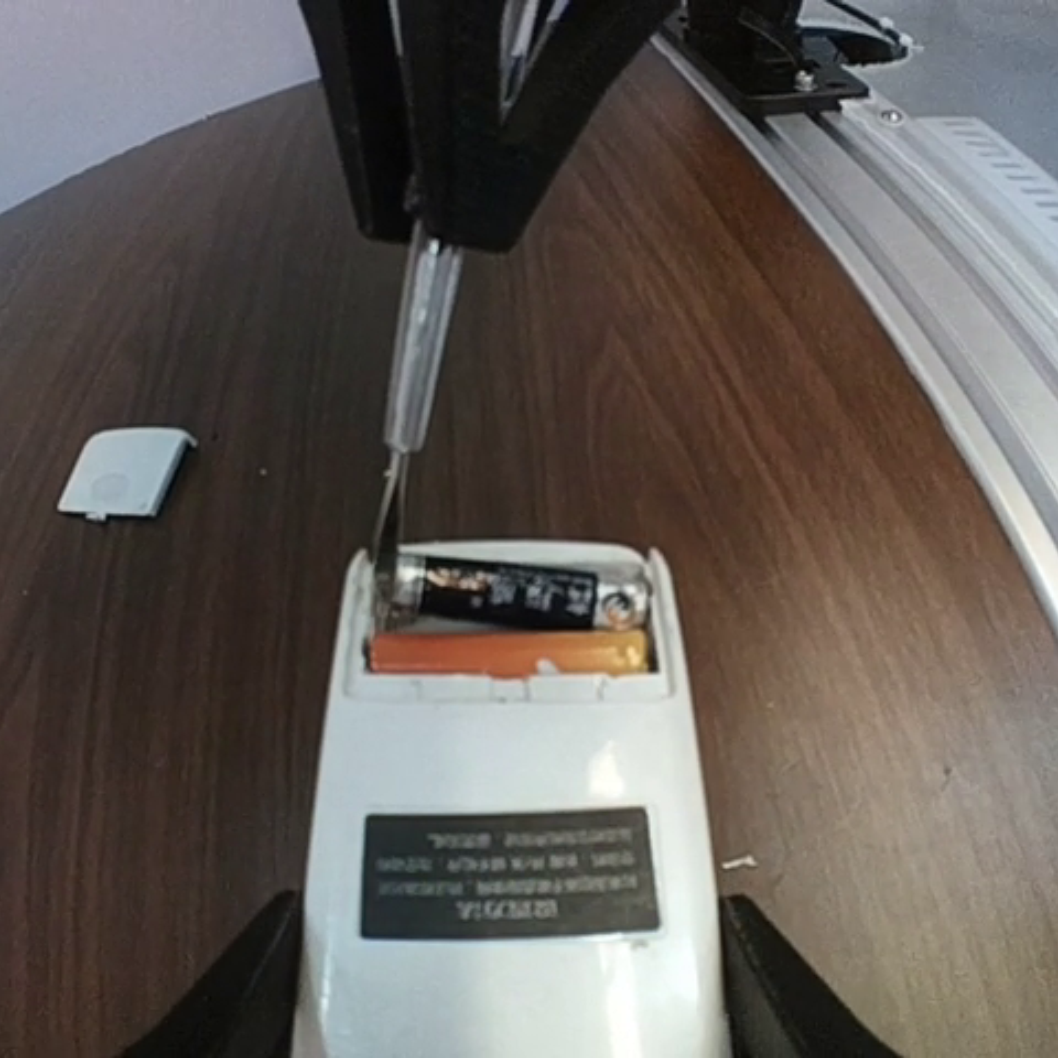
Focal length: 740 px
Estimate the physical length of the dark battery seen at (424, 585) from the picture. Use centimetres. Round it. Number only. 4
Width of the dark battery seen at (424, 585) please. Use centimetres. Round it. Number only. 1
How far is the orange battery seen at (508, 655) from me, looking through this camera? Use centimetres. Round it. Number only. 11
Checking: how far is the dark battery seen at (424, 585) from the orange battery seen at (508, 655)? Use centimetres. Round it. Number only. 2
